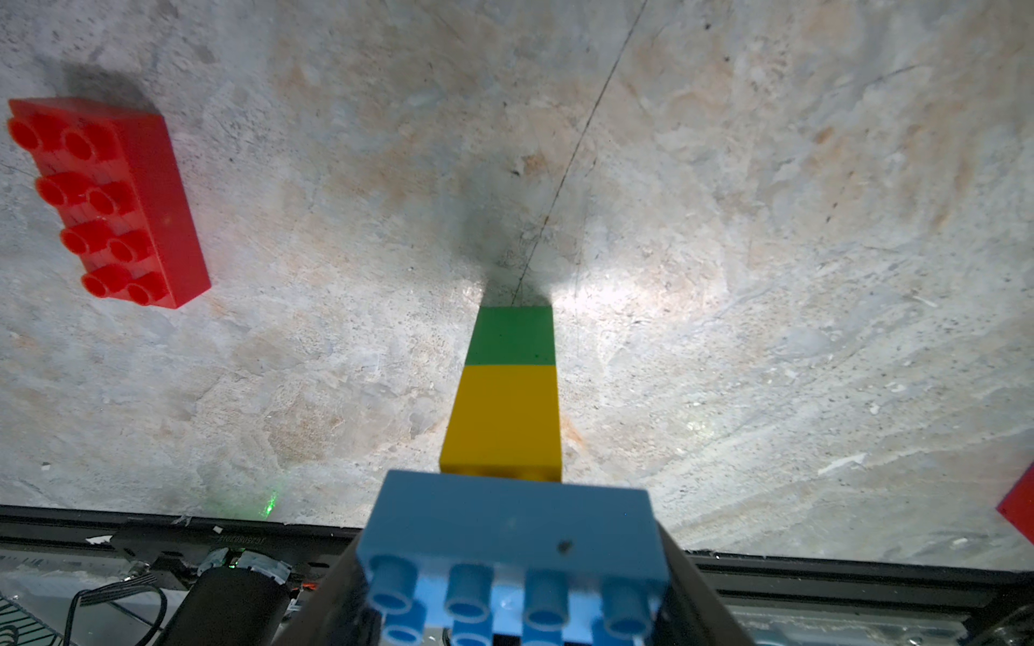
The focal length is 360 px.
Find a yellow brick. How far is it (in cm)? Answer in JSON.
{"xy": [504, 425], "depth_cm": 10.0}
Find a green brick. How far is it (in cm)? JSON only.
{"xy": [511, 339], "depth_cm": 13.3}
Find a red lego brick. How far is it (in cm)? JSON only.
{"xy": [109, 182], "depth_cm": 12.1}
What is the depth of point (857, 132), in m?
0.115
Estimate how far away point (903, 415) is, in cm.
16.9
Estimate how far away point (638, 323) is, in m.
0.155
